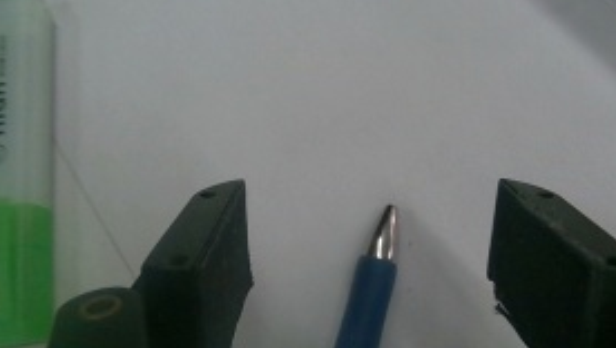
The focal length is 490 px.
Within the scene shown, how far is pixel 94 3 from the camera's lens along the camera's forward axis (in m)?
0.18

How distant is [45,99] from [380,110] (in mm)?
110

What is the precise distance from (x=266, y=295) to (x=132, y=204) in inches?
2.05

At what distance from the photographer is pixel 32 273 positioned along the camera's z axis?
13.9 centimetres

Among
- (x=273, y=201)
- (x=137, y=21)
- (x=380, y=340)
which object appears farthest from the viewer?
(x=137, y=21)

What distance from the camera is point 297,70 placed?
0.16m

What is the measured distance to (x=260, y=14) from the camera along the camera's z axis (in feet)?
0.56

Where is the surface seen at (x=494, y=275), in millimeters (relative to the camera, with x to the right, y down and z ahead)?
(40, 22, 101)

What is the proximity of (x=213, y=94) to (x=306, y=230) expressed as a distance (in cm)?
5.6

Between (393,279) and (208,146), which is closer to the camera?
(393,279)

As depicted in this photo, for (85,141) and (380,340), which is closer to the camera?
(380,340)

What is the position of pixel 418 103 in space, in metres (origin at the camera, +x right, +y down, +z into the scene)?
(0.035, -0.022, 0.152)

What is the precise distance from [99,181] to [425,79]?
10.9 cm

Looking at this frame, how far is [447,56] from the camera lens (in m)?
0.16

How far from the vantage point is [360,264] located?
0.13 m

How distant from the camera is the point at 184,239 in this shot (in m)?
0.08

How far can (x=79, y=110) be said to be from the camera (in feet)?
0.55

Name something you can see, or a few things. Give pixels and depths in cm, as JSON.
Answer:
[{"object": "blue pen", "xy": [358, 333], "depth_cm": 12.3}]
